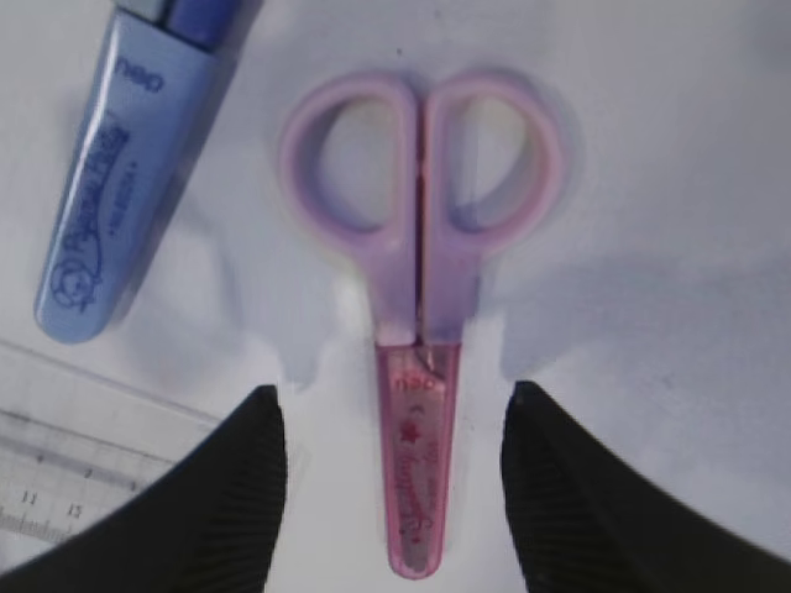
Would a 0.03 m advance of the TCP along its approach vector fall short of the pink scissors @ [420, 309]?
No
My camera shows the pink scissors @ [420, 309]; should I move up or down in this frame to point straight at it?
Up
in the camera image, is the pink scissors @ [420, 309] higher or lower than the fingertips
Higher
